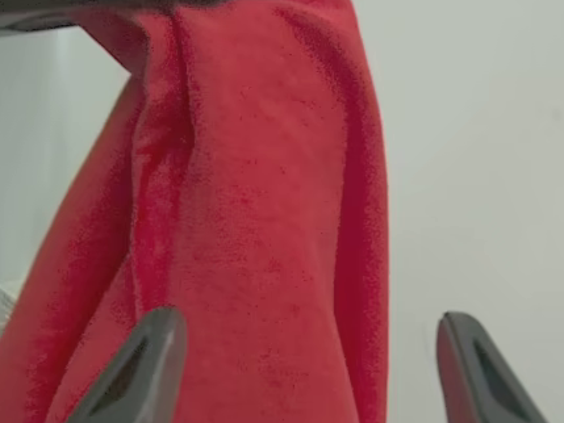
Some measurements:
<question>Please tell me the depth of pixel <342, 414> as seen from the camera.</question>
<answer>11.7 cm</answer>
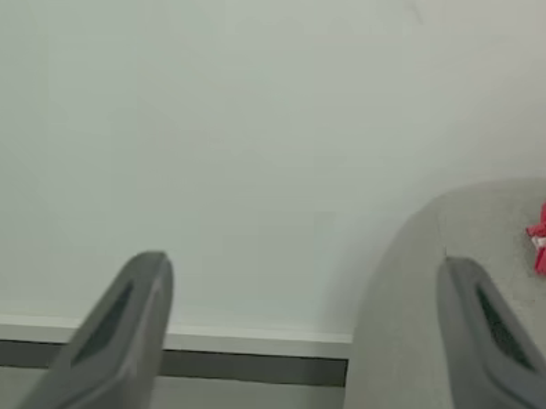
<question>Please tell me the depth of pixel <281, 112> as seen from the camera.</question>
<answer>60.7 cm</answer>
